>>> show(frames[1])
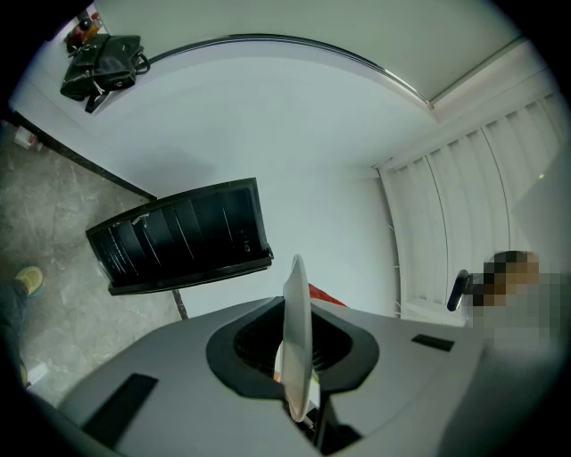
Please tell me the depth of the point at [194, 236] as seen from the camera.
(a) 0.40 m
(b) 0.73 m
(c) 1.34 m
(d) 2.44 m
(b)
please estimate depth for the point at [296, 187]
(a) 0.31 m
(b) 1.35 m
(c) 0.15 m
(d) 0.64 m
(b)
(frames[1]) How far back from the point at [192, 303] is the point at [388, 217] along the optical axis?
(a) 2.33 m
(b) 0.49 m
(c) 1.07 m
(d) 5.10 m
(b)
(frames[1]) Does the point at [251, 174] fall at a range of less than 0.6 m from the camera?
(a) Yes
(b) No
(b)
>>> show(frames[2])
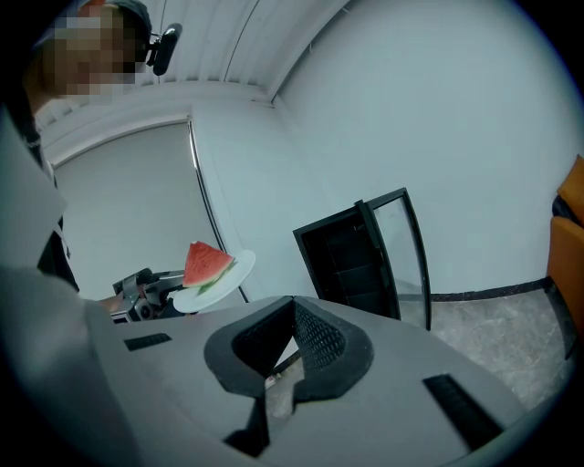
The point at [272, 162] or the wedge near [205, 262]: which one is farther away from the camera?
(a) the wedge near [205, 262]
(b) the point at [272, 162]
(b)
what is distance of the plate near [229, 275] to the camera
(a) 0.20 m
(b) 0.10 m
(a)
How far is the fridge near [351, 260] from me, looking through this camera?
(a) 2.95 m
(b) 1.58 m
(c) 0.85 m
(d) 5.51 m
(c)
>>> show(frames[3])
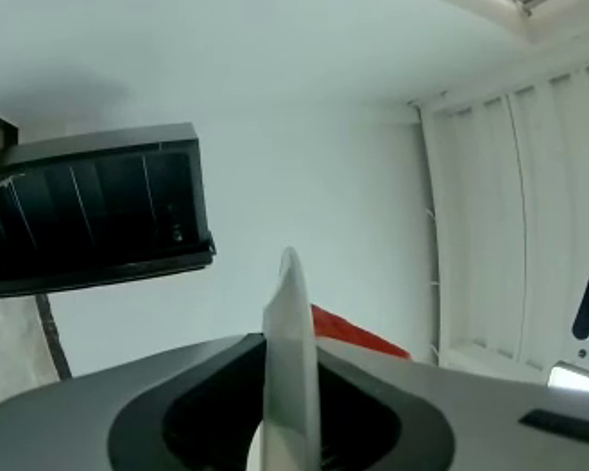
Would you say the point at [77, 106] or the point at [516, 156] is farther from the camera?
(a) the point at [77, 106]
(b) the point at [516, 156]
(b)
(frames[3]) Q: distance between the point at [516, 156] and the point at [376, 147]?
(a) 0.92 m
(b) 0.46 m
(a)
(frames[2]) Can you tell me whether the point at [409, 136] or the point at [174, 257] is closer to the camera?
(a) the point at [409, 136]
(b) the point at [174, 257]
(a)
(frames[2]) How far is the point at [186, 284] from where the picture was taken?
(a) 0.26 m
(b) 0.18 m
(b)
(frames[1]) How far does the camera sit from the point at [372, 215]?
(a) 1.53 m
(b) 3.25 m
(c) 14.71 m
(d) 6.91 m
(a)
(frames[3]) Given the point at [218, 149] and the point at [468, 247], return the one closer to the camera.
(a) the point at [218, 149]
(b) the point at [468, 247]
(a)
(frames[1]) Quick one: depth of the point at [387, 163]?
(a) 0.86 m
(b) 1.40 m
(b)
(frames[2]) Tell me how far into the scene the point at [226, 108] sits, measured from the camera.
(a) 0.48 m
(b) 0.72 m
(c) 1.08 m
(c)
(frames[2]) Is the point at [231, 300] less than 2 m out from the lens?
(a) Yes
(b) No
(a)
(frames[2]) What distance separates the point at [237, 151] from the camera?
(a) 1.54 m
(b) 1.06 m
(b)
